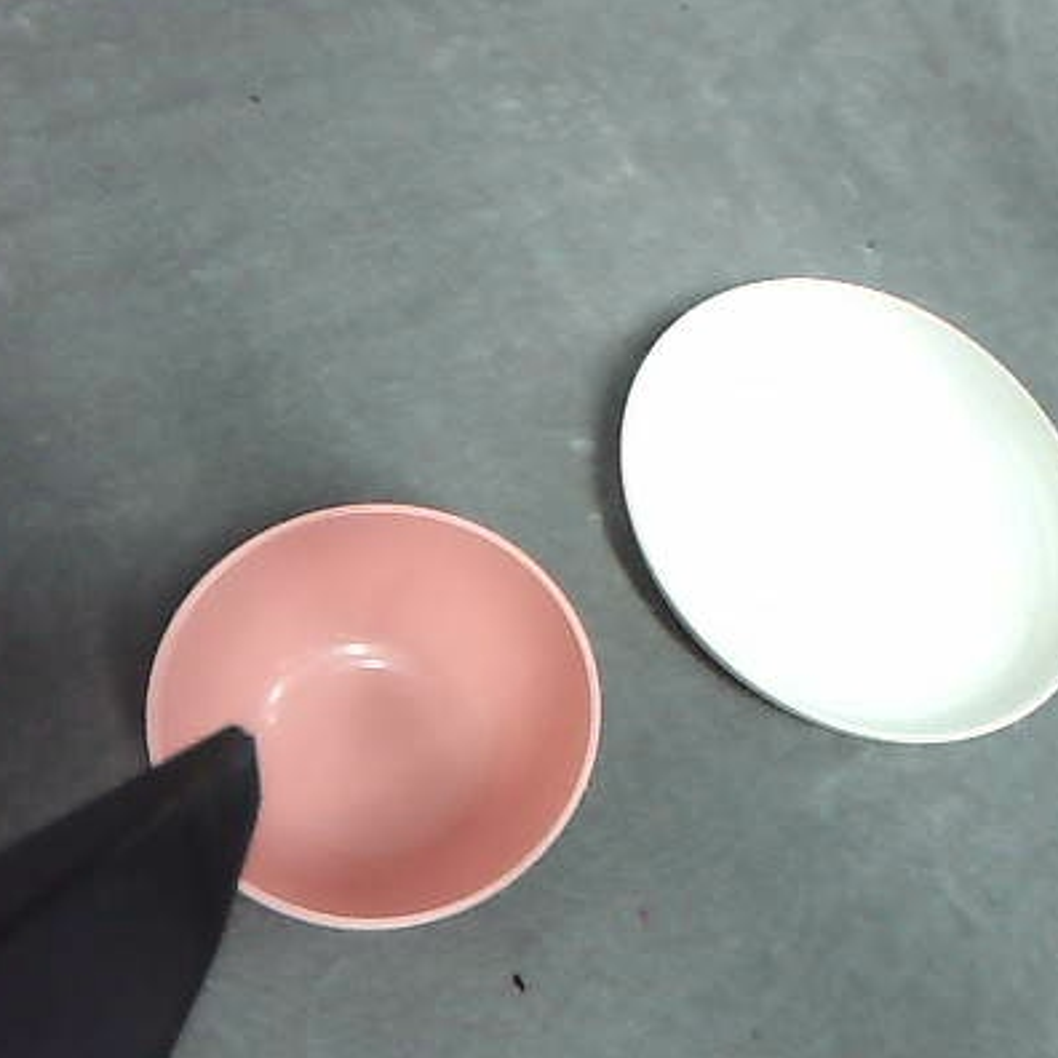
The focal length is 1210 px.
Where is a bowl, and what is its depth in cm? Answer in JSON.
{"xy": [375, 712], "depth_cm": 38.7}
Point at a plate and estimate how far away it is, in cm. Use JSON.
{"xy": [858, 506], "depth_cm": 49.6}
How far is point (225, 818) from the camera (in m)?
0.12
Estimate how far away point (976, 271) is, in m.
0.60
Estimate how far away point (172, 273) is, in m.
0.45
